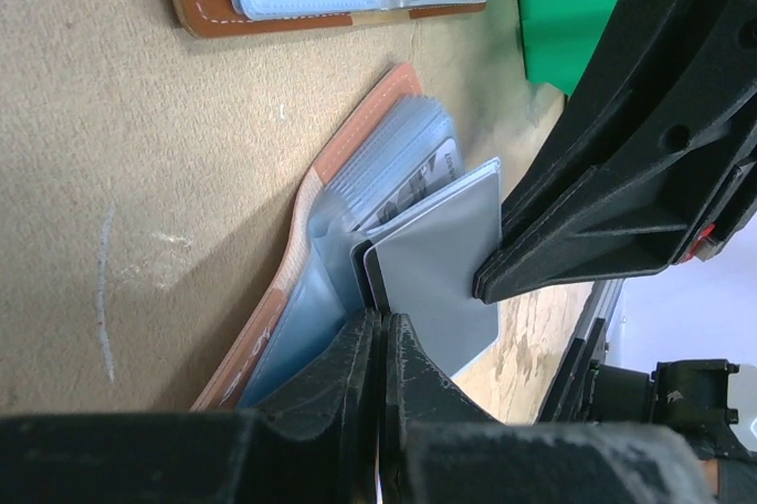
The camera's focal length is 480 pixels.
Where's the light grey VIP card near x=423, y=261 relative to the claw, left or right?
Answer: It's right for the light grey VIP card near x=423, y=261.
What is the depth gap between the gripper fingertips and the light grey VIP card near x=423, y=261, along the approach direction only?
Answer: I'd say 1.4 cm.
